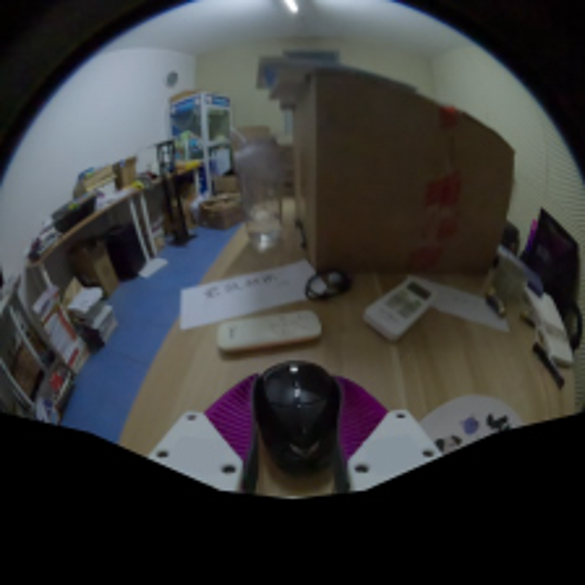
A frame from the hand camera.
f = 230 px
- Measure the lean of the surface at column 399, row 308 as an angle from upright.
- approximately 89 deg
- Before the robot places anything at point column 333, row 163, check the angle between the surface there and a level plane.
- approximately 90 deg
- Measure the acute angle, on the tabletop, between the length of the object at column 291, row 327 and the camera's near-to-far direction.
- approximately 80 deg
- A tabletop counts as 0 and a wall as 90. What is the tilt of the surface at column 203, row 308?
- approximately 1 deg
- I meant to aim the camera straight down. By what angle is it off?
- approximately 52 deg
